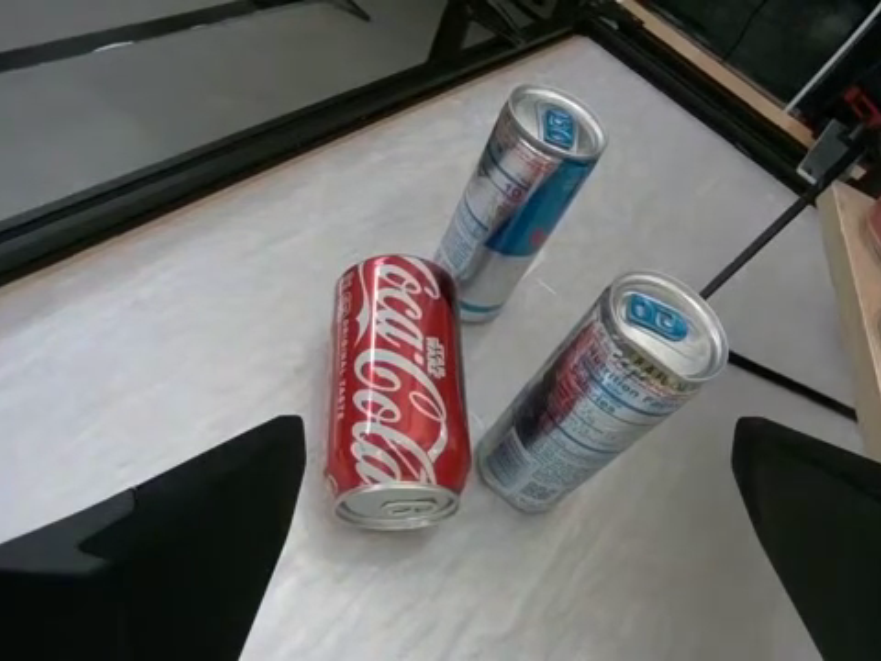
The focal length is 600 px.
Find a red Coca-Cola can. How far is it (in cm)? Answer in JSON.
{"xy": [401, 447], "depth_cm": 23.6}
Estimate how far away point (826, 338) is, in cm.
49.0
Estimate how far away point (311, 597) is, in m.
0.25
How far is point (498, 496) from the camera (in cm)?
31.0
